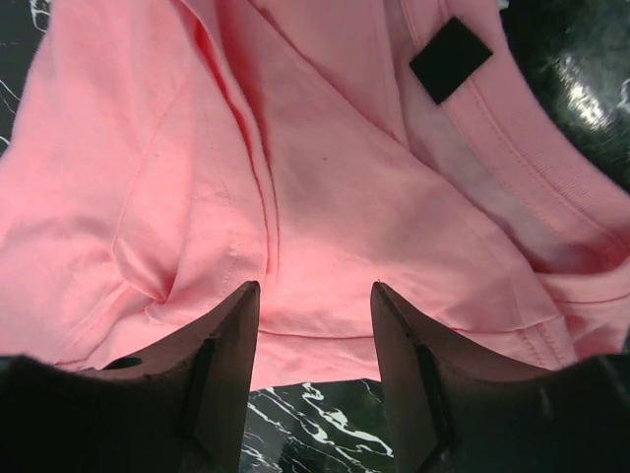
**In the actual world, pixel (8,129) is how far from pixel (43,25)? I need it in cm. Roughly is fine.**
Roughly 8 cm.

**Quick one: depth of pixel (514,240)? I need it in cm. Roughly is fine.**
Roughly 14 cm.

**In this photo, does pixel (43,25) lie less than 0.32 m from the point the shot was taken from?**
Yes.

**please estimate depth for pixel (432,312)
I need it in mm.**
Roughly 170 mm.

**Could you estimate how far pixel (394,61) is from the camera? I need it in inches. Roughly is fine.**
Roughly 5 in.

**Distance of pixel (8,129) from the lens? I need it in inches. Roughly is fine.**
Roughly 8 in.

